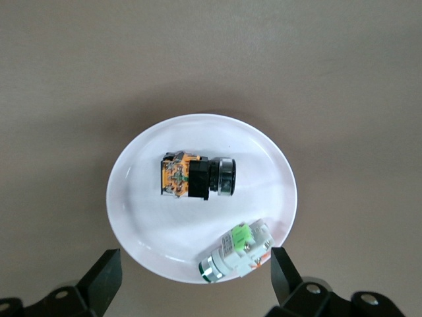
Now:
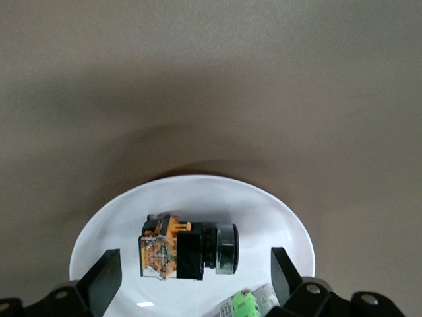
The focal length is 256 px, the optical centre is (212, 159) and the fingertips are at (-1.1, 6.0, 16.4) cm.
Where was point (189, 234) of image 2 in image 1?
[198, 161]
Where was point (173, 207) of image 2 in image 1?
[186, 144]
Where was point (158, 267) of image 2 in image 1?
[174, 187]
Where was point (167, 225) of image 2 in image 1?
[182, 157]
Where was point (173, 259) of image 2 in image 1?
[185, 180]
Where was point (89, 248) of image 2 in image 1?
[121, 180]
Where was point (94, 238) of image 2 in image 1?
[125, 170]
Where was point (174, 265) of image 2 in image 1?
[186, 185]
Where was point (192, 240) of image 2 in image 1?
[201, 165]
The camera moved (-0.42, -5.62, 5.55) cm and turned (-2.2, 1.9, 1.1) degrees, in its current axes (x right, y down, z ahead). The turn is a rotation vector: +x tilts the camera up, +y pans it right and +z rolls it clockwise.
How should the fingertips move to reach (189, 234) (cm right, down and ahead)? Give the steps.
In image 1: (198, 161)
Lens distortion: small
With the camera's turn undone = (198, 161) rotated by (2.2, -1.9, -1.1) degrees = (189, 152)
Disparity in y = 152 - 234 = -82 px
Pixels from centre = 152 - 159 = -7 px
Depth = (focal length * move down - pixels from centre * move ahead) / disparity = (256 * (-5.62) - (-7) * 5.55) / (-82) = (-1438.72 - (-38.85)) / (-82) = -1399.87 / (-82) = 17.1 cm
Right of the camera = (x - centre x) * depth / focal length = (189 - 212) * 17.1 / 256 = -1.5 cm
Down from the camera = (y - centre y) * depth / focal length = (234 - 159) * 17.1 / 256 = 5.0 cm
Offset = (right, down, depth) - fingertips = (-1.5, 5.0, 17.1) - (-1.1, 6.0, 16.4) = (-0.4, -1.0, 0.7) cm
Is that point where the fingertips would close? maybe
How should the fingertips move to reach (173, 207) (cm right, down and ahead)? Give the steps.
In image 1: (186, 144)
Lens distortion: small
With the camera's turn undone = (186, 144) rotated by (2.2, -1.9, -1.1) degrees = (177, 135)
Disparity in y = 135 - 207 = -72 px
Pixels from centre = 135 - 159 = -24 px
Depth = (focal length * move down - pixels from centre * move ahead) / disparity = (256 * (-5.62) - (-24) * 5.55) / (-72) = (-1438.72 - (-133.2)) / (-72) = -1305.52 / (-72) = 18.1 cm
Right of the camera = (x - centre x) * depth / focal length = (173 - 212) * 18.1 / 256 = -2.8 cm
Down from the camera = (y - centre y) * depth / focal length = (207 - 159) * 18.1 / 256 = 3.4 cm
Offset = (right, down, depth) - fingertips = (-2.8, 3.4, 18.1) - (-1.1, 6.0, 16.4) = (-1.7, -2.6, 1.7) cm
Is that point where the fingertips would close? no
